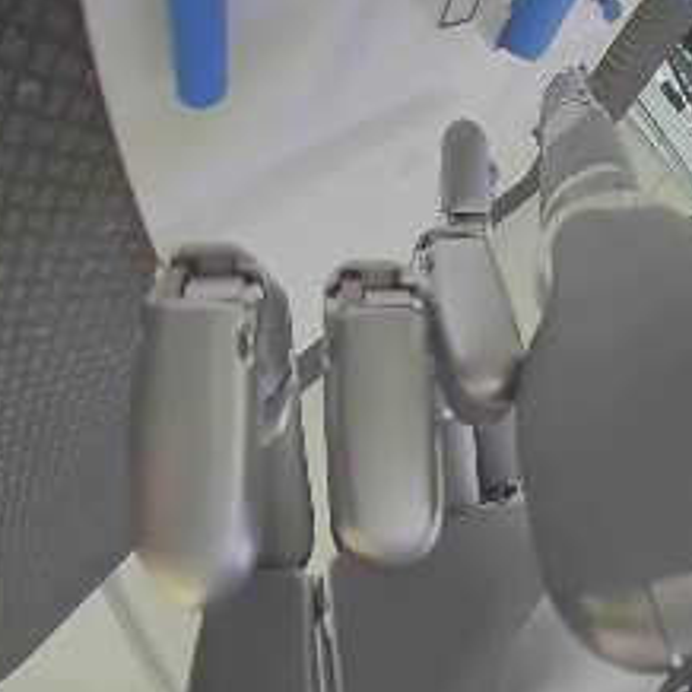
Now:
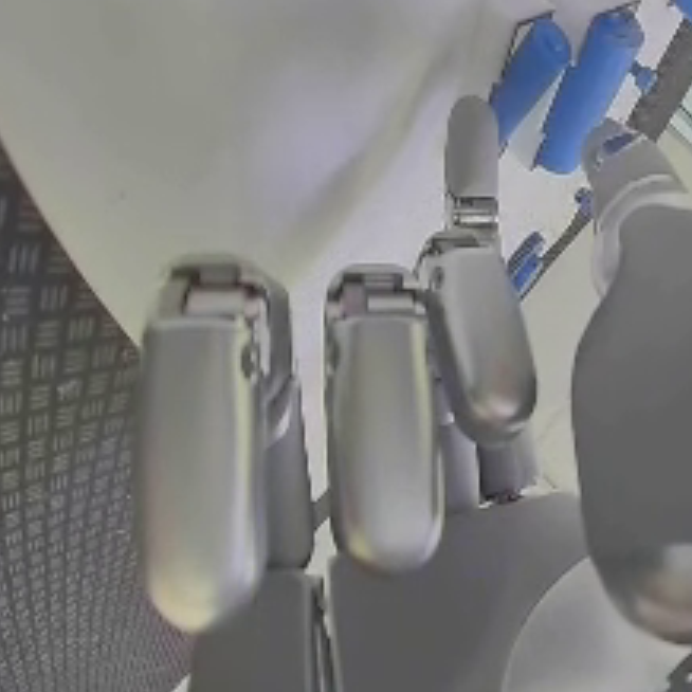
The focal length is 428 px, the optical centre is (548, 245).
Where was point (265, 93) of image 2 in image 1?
out of view
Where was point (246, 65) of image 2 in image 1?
out of view
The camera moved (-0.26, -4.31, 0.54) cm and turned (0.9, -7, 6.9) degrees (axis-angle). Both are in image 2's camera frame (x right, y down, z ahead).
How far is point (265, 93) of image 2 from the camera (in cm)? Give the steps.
In image 1: out of view, so can't triangulate
Estimated depth ≈ 7.8 cm
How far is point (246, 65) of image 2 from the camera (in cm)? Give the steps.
In image 1: out of view, so can't triangulate
Estimated depth ≈ 7.0 cm
